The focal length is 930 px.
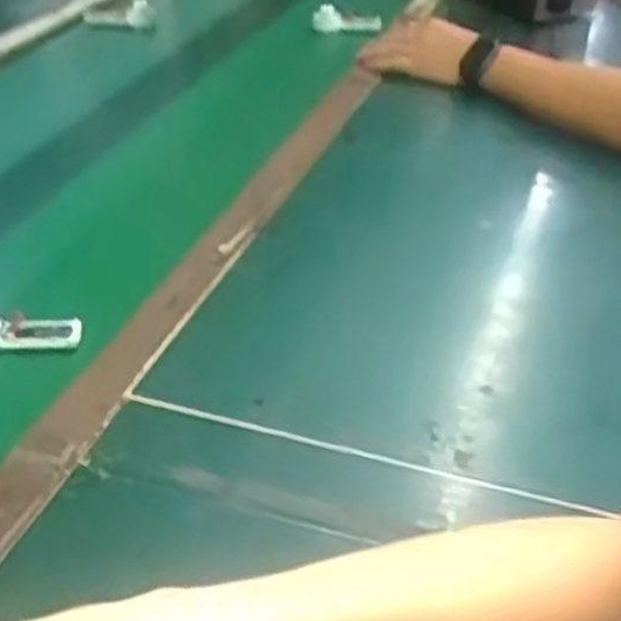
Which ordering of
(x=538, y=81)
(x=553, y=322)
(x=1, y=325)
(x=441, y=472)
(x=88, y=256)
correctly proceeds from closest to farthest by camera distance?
(x=441, y=472), (x=1, y=325), (x=553, y=322), (x=538, y=81), (x=88, y=256)

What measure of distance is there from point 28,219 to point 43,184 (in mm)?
51

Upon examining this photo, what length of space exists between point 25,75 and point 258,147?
292mm

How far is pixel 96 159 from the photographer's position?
3.940 ft

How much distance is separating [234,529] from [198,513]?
24 mm

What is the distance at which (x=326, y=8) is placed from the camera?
46.25 inches

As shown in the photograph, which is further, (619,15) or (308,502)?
(619,15)

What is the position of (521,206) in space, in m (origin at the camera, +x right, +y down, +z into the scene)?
(0.195, -0.095, 0.853)

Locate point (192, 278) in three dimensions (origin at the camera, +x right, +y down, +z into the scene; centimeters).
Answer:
(-8.9, -2.4, 71.0)

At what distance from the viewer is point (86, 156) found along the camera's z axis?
3.925ft

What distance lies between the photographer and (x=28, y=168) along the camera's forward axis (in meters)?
1.129

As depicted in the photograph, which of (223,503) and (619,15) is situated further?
(619,15)

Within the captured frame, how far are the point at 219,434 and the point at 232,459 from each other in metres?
0.027

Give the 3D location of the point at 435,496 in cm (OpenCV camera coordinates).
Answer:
(7.5, 11.1, 54.6)

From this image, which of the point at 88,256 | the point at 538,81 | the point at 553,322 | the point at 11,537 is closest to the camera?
the point at 11,537

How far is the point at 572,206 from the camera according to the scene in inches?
32.16

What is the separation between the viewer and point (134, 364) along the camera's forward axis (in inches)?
25.00

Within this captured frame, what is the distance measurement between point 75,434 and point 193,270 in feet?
0.616

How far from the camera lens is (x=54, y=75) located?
3.849 ft

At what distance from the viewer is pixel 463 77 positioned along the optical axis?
1.068 m

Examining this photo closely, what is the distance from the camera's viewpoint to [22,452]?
554mm

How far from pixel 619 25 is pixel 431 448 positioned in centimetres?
87.2

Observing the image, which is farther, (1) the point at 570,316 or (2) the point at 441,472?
(1) the point at 570,316
